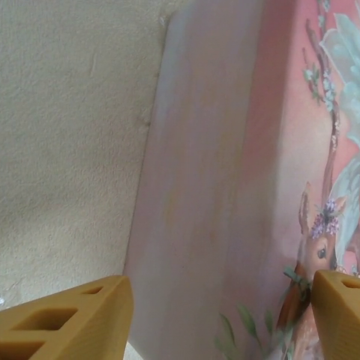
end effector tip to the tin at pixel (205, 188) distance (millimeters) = 33
